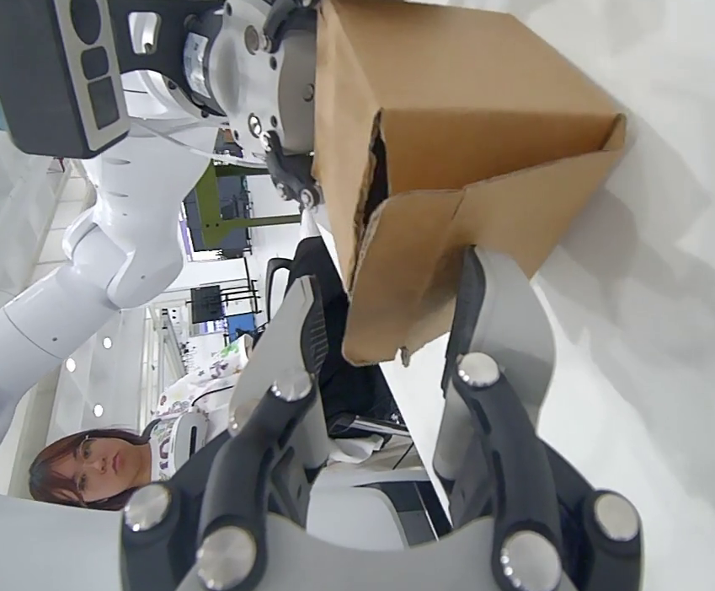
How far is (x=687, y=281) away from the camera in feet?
0.358

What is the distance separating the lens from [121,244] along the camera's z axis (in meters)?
0.449

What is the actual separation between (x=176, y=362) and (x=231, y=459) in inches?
265.13

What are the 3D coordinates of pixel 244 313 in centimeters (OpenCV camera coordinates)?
(-159.5, 22.9, 582.9)

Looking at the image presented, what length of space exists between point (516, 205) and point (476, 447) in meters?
0.069

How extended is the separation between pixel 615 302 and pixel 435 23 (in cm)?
11.9

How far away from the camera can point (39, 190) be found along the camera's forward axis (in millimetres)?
6268

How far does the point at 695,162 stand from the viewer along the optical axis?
0.100 m

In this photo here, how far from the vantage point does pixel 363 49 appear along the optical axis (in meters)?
0.110

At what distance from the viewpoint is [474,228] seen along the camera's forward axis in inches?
4.40

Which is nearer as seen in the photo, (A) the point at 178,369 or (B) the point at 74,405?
(B) the point at 74,405

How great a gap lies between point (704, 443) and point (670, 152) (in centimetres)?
9.2

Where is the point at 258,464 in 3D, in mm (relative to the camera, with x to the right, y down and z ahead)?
(-17, 29, 73)

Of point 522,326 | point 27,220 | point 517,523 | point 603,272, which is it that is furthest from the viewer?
point 27,220

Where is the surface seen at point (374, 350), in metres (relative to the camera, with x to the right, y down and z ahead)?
(0.006, 0.020, 0.151)

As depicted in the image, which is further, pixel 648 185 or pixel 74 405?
pixel 74 405

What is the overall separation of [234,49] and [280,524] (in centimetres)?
21.0

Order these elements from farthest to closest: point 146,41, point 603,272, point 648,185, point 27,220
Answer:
point 27,220, point 146,41, point 603,272, point 648,185

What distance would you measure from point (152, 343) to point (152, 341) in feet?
0.108

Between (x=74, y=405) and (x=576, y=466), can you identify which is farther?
(x=74, y=405)

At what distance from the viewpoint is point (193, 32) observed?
0.208 m

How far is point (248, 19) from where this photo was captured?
0.600ft

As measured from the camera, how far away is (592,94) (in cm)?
11.5
